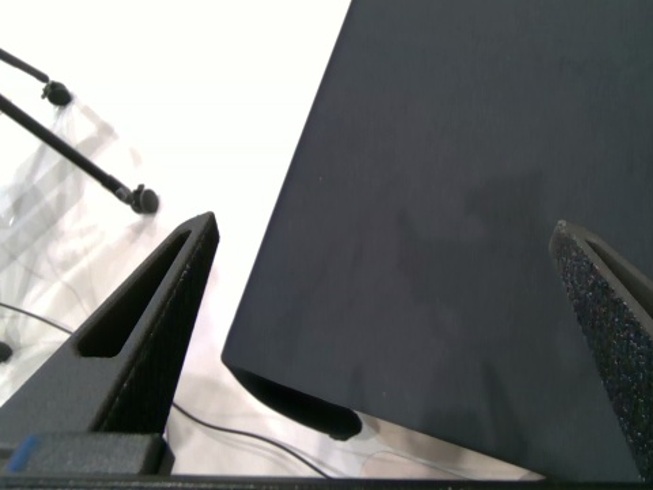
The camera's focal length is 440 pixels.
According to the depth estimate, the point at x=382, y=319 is 360 mm from the camera.
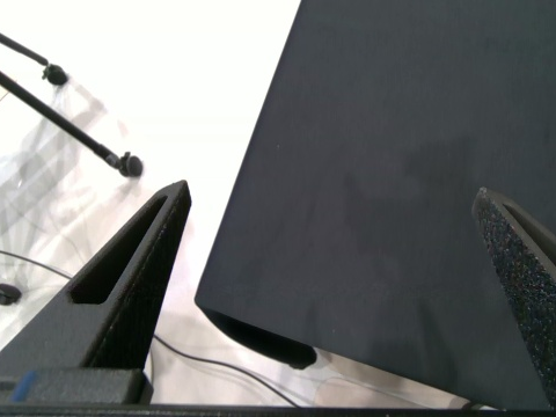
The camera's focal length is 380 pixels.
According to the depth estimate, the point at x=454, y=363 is 301 mm from the camera.
